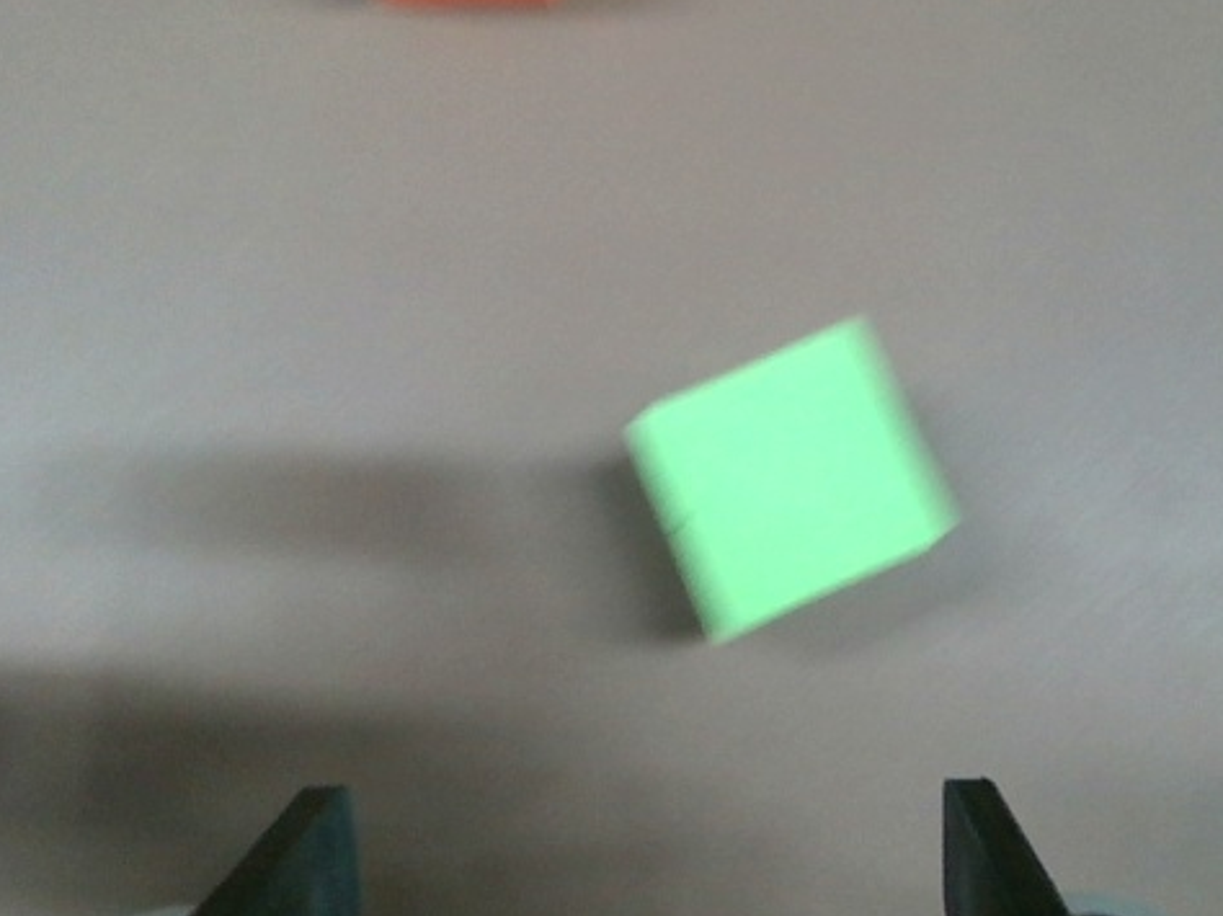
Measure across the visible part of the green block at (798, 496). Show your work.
True size ≈ 5.9 cm
Edges: (741, 370), (839, 586)
Size in the image = √((839 - 741)² + (586 - 370)²) = 237 px
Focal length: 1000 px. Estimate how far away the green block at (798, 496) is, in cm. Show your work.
Depth = focal length × true size / size in the image = 1000 × 5.9 / 237 = 24.9 cm
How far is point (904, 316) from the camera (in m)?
0.318
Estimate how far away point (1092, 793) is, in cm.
29.0
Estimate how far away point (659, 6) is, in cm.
33.9
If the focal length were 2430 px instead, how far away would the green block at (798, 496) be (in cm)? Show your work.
Depth = focal length × true size / size in the image = 2430 × 5.9 / 237 = 60.5 cm
